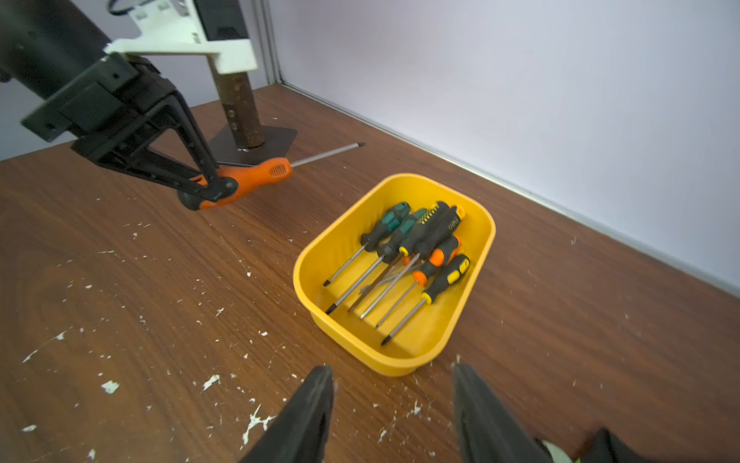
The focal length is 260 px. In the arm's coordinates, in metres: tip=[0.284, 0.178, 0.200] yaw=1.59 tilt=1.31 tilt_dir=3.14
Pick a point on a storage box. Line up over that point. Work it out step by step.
Storage box: pixel (401, 365)
Where the gripper would land: below the image
Error right in the image ≈ 0.021 m
Error up in the image ≈ 0.056 m
Image right, in the arm's axes = (cos(yaw), sin(yaw)) = (cos(1.59), sin(1.59)) = (-0.019, 1.000)
Image up, in the arm's axes = (-sin(yaw), cos(yaw)) = (-1.000, -0.019)
Move = error right × image right + error up × image up = 0.021 × (-0.019, 1.000) + 0.056 × (-1.000, -0.019) = (-0.056, 0.020) m
New position = tip + move = (0.284, 0.178) + (-0.056, 0.020) = (0.228, 0.198) m
Distance to move = √((-0.056)² + 0.020²) = 0.059 m
Lined up already (within 0.02 m)? 0.059 ≥ 0.02, so no
